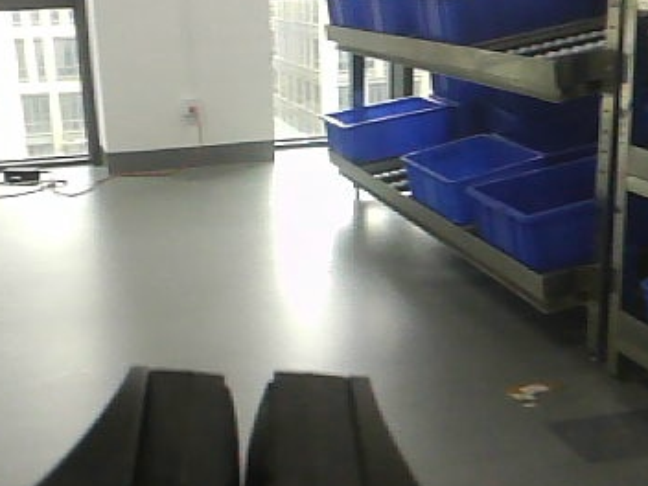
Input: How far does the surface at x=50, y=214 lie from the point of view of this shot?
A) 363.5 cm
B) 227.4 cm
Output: A) 363.5 cm
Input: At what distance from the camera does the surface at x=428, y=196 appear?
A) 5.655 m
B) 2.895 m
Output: B) 2.895 m
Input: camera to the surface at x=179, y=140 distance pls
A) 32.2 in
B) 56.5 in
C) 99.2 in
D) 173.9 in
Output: D) 173.9 in
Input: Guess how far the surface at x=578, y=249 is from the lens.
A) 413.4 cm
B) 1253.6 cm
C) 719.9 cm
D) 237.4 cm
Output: D) 237.4 cm
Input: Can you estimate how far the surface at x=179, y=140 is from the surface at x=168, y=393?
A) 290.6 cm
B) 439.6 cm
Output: B) 439.6 cm
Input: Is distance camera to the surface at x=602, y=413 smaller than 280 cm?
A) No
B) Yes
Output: B) Yes
